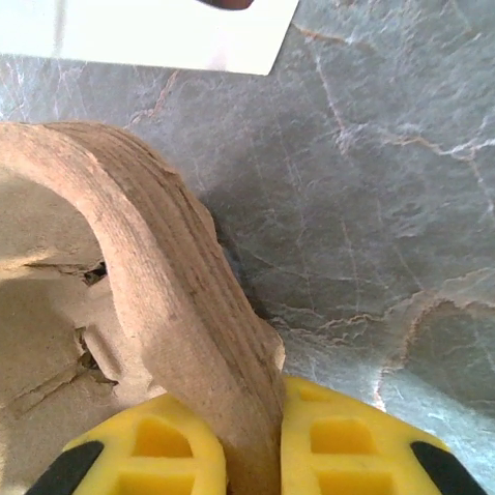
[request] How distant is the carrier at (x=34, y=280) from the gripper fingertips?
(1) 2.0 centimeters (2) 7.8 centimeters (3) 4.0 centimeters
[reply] (2)
